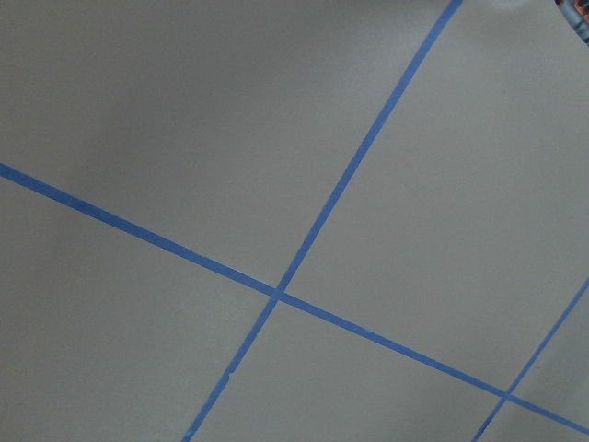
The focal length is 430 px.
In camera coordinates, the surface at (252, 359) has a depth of 0.461 metres.
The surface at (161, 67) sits 0.353 metres from the camera.
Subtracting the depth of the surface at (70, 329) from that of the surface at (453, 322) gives 0.136 metres.
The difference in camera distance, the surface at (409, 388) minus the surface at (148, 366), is 0.114 metres.
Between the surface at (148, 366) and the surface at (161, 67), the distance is 0.284 metres.
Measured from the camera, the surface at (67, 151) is 0.351 metres away.
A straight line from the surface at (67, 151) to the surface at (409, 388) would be 0.467 metres long.
